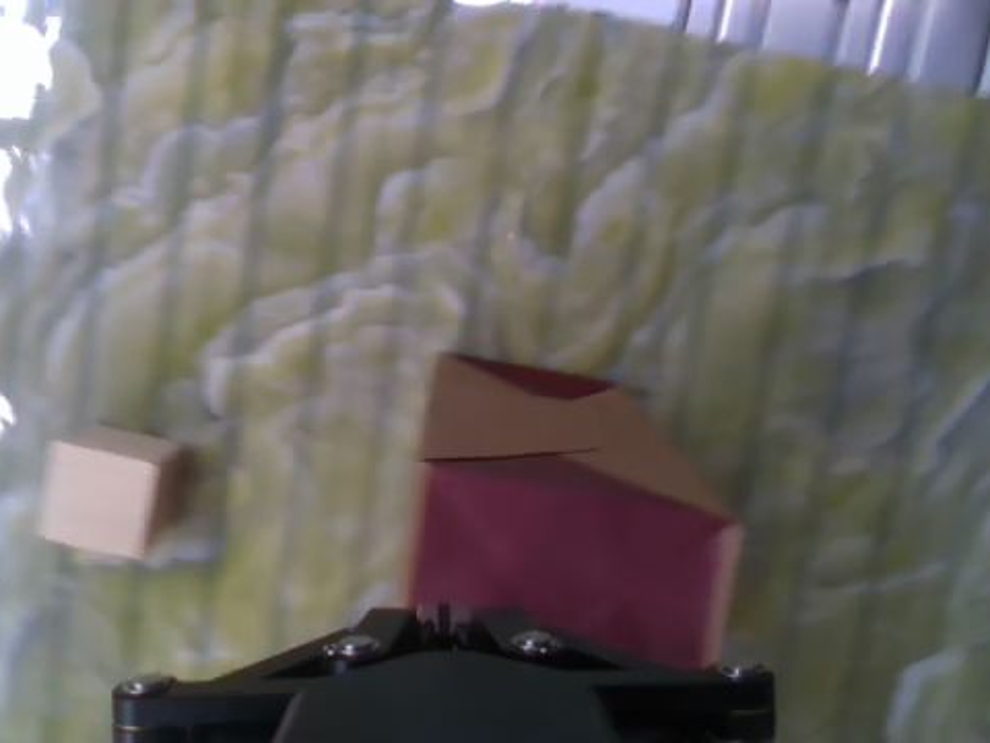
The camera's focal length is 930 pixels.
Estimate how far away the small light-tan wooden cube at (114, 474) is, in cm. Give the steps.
Actual size ≈ 6.0 cm
Opposite edges: (103, 551), (121, 433)
Size in pixels = √((121 − 103)² + (551 − 433)²) = 119 px
Depth = focal length × actual size ÷ size in pixels = 930 × 6.0 ÷ 119 = 46.9 cm
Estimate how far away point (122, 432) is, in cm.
49.9
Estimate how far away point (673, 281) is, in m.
0.495
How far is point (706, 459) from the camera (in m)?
0.506
